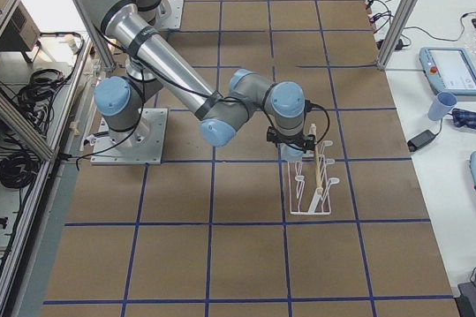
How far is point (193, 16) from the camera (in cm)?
159.3
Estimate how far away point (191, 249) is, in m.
1.019
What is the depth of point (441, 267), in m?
0.991
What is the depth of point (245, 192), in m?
1.119
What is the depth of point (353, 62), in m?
1.427
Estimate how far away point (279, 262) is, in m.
0.999
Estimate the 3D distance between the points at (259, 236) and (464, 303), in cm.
61.5
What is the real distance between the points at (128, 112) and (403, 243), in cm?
97.4
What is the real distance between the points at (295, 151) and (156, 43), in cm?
51.7
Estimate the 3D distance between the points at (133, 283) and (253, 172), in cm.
52.4
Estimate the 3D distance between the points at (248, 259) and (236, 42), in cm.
100.3
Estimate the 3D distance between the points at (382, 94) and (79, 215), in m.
1.230
